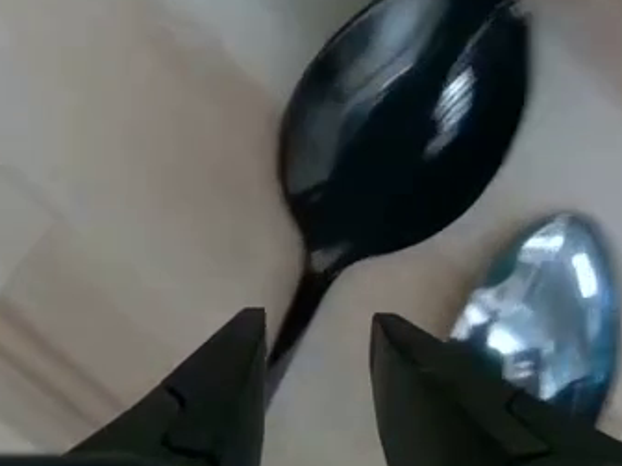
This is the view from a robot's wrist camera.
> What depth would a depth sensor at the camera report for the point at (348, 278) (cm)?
12.2
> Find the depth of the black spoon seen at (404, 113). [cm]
10.8
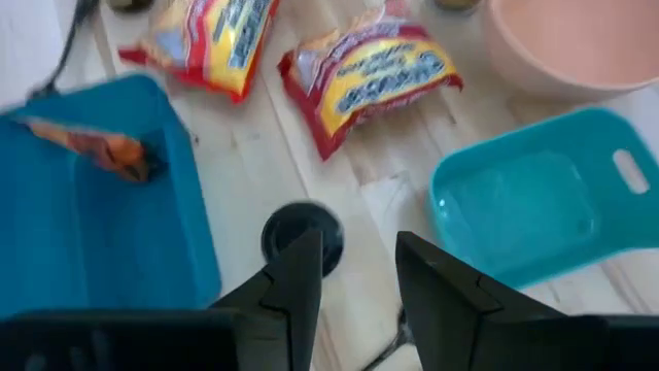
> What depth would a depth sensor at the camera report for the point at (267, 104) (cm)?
31.3
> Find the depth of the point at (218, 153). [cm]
30.1
